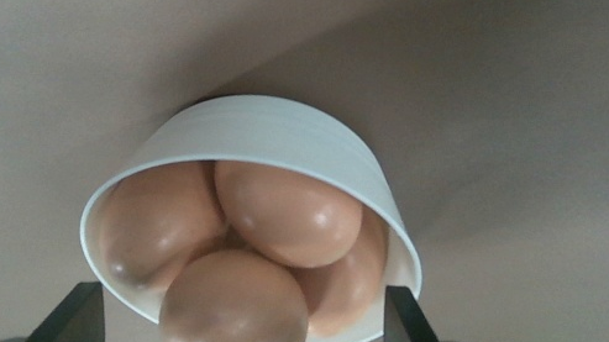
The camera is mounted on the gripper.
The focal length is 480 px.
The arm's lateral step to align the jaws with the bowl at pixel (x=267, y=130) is 7 millimeters to the right.
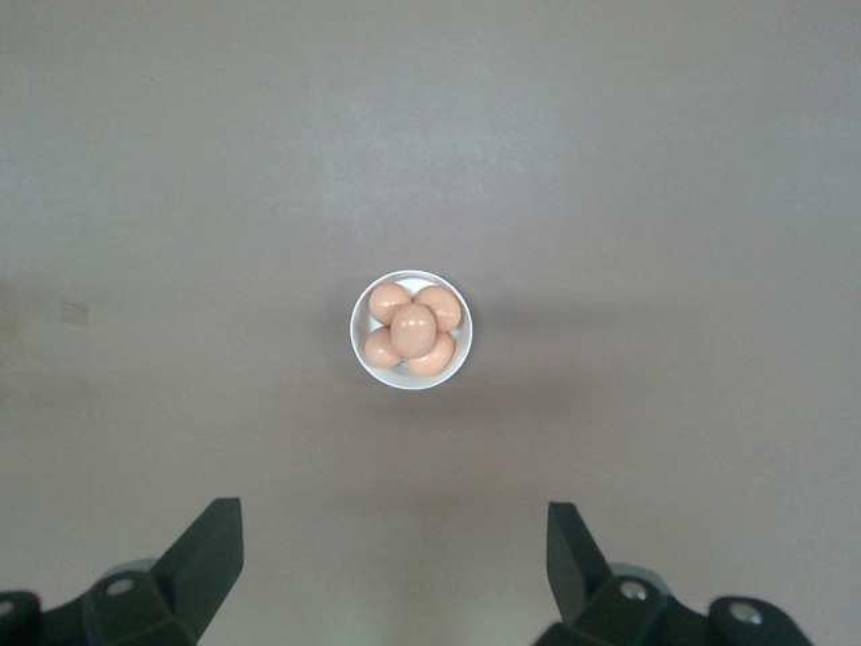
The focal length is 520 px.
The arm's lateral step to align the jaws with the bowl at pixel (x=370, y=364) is 48 millimeters to the left.
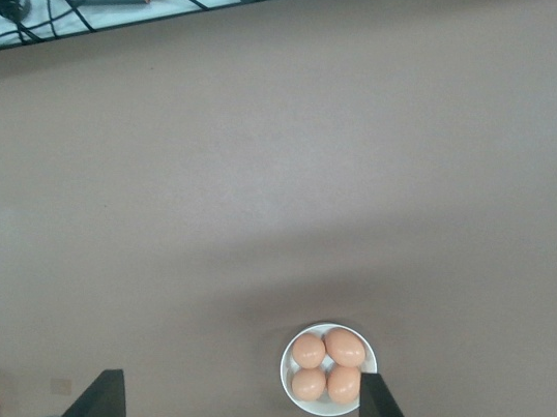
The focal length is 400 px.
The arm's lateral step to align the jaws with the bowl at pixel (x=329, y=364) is 88 millimeters to the right.
